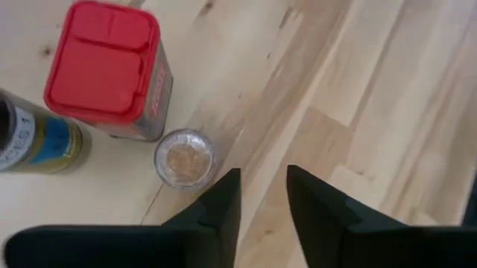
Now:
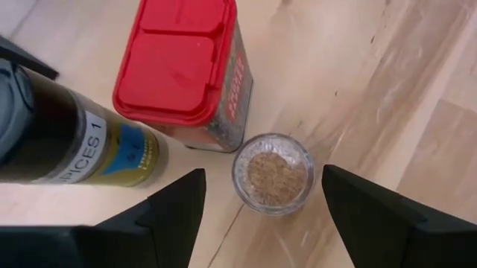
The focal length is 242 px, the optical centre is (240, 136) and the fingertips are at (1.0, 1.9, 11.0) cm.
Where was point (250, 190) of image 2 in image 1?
[169, 172]
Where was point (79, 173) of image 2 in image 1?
[8, 162]
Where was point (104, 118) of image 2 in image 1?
[31, 112]
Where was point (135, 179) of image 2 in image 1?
[58, 167]
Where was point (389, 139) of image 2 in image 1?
[275, 133]
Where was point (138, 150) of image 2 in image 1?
[63, 140]
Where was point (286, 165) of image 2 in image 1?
[196, 153]
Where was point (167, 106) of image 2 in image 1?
[99, 108]
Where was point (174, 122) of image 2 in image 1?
[105, 120]
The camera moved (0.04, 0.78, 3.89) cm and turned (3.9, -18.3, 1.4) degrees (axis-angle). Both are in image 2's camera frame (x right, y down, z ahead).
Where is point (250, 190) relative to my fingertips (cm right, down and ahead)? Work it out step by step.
In image 1: (169, 172)
Lens distortion: small
Without the rotation = (169, 172) rotated by (-3.9, 18.3, -1.4) degrees = (249, 188)
Parallax in y = 188 - 190 = -2 px, too small to triangulate
Depth by eye ≈ 10.7 cm
Right of the camera = (x - centre x) × depth / focal length = (250 - 240) × 10.7 / 242 = 0.4 cm
Down from the camera = (y - centre y) × depth / focal length = (190 - 136) × 10.7 / 242 = 2.4 cm
Offset = (right, down, depth) - fingertips = (0.4, 2.4, 10.7) - (1.0, 1.9, 11.0) = (-0.6, 0.5, -0.3) cm
Is that point where the fingertips would close? yes
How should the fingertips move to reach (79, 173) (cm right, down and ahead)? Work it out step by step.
In image 1: (8, 162)
Lens distortion: small
Without the rotation = (8, 162) rotated by (-3.9, 18.3, -1.4) degrees = (124, 176)
Parallax in x = 124 - 79 = 45 px
Pixels from centre = 124 - 240 = -116 px
Depth = (focal length × move right - pixels from centre × move ahead) / parallax = (242 × 0.04 - (-116) × 3.89) / 45 = (9.68 - (-451.24)) / 45 = 460.92 / 45 = 10.2 cm
Right of the camera = (x - centre x) × depth / focal length = (79 - 240) × 10.2 / 242 = -6.8 cm
Down from the camera = (y - centre y) × depth / focal length = (173 - 136) × 10.2 / 242 = 1.6 cm
Offset = (right, down, depth) - fingertips = (-6.8, 1.6, 10.2) - (1.0, 1.9, 11.0) = (-7.8, -0.3, -0.8) cm
Is that point where the fingertips would close? no
